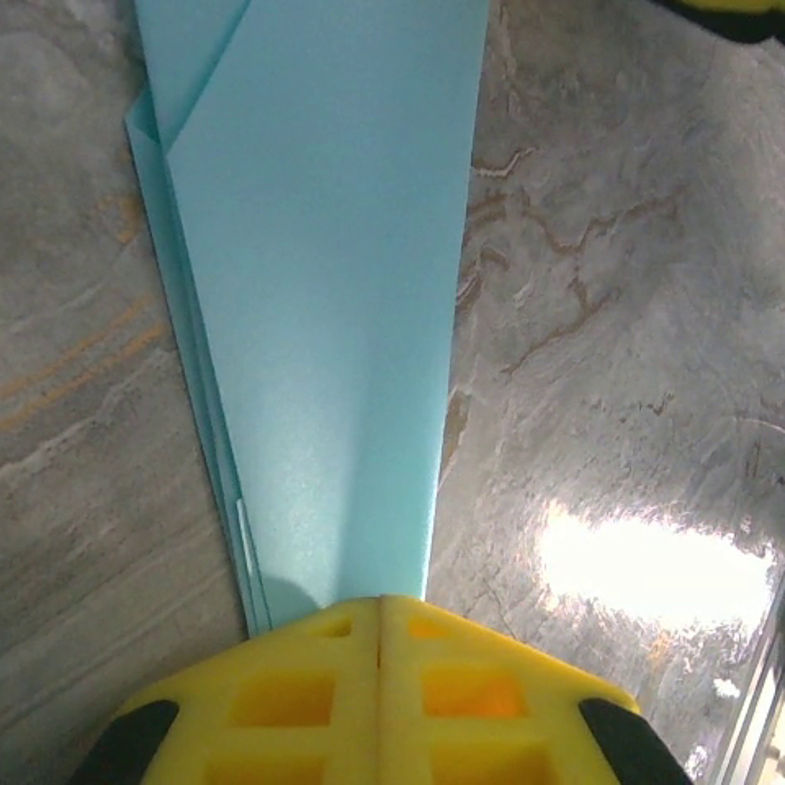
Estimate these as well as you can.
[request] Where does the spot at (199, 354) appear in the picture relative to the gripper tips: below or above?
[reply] above
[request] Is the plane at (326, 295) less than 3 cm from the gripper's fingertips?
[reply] no
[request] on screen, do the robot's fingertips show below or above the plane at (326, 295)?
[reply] below
